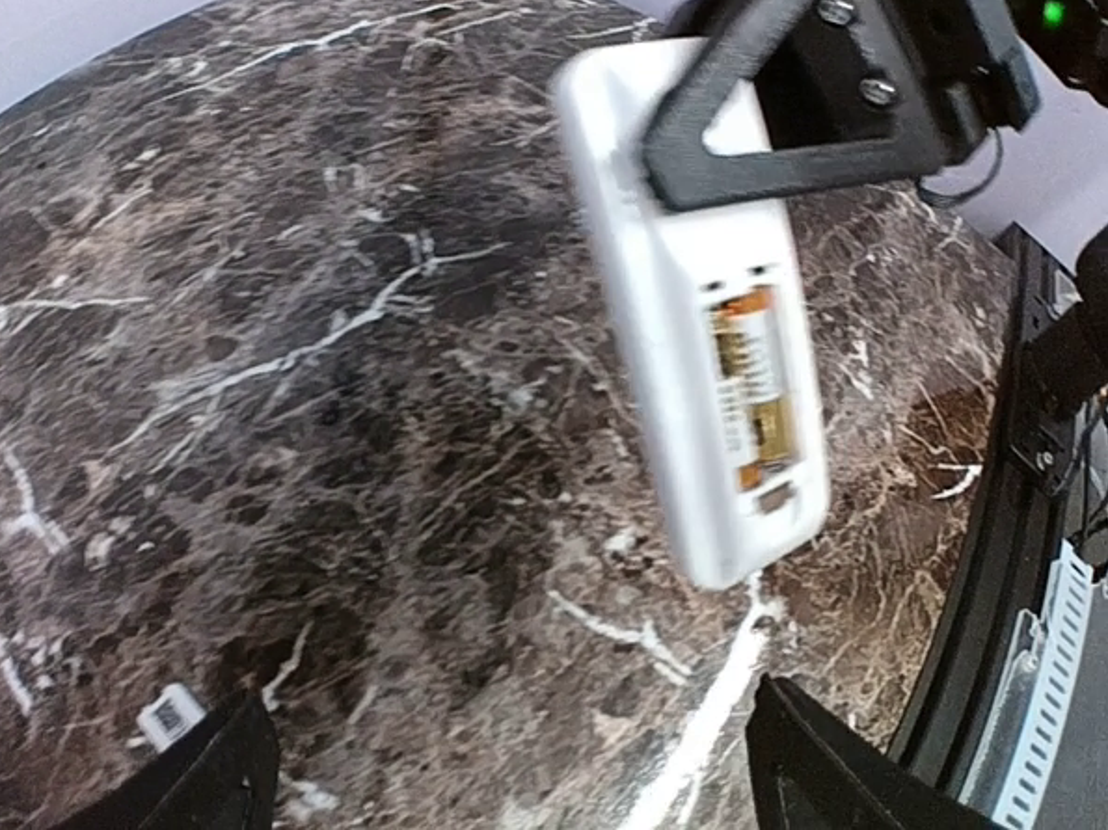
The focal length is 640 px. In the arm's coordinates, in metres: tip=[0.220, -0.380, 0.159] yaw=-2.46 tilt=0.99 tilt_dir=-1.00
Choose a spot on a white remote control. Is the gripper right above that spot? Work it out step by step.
White remote control: pixel (704, 285)
Where the gripper would land: (451, 737)
Offset right in the picture ~ 0.040 m
Offset up in the picture ~ 0.083 m
Picture right, in the arm's axes = (cos(yaw), sin(yaw)) = (cos(-2.46), sin(-2.46)) = (-0.777, -0.630)
Picture up, in the arm's axes = (-sin(yaw), cos(yaw)) = (0.630, -0.777)
Move = offset right * picture right + offset up * picture up = 0.040 * (-0.777, -0.630) + 0.083 * (0.630, -0.777) = (0.021, -0.090) m
New position = tip + move = (0.220, -0.380) + (0.021, -0.090) = (0.241, -0.470) m
Distance to move = sqrt(0.021**2 + (-0.090)**2) = 0.092 m
Lined up (within 0.02 m)? 0.092 >= 0.02, so no
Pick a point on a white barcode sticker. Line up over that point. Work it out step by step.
White barcode sticker: pixel (174, 713)
Where the gripper would land: (451, 737)
Offset right in the picture ~ -0.107 m
Offset up in the picture ~ -0.001 m
Picture right, in the arm's axes = (cos(yaw), sin(yaw)) = (cos(-2.46), sin(-2.46)) = (-0.777, -0.630)
Picture up, in the arm's axes = (-sin(yaw), cos(yaw)) = (0.630, -0.777)
Move = offset right * picture right + offset up * picture up = -0.107 * (-0.777, -0.630) + (-0.001) * (0.630, -0.777) = (0.083, 0.068) m
New position = tip + move = (0.220, -0.380) + (0.083, 0.068) = (0.303, -0.312) m
Distance to move = sqrt(0.083**2 + 0.068**2) = 0.107 m
Lined up before moving (within 0.02 m)? 0.107 >= 0.02, so no
